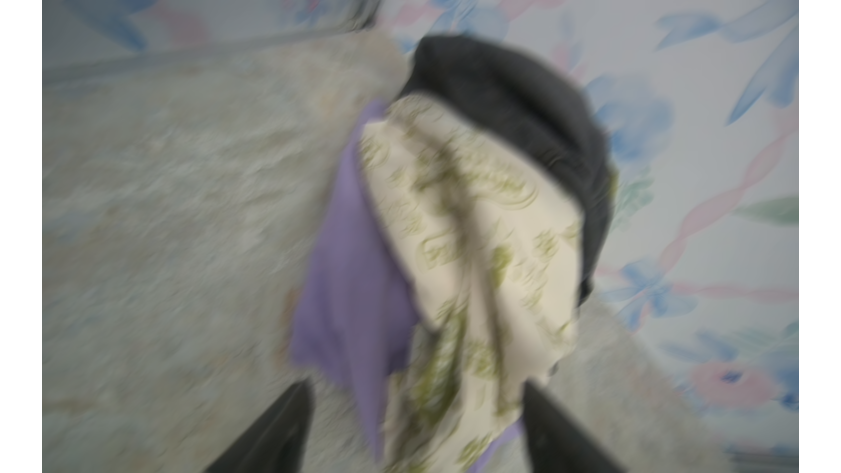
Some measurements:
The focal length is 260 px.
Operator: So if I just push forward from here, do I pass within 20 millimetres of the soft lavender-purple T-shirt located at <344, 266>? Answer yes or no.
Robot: no
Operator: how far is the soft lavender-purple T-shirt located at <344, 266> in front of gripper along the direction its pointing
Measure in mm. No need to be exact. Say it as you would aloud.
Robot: ninety-three millimetres
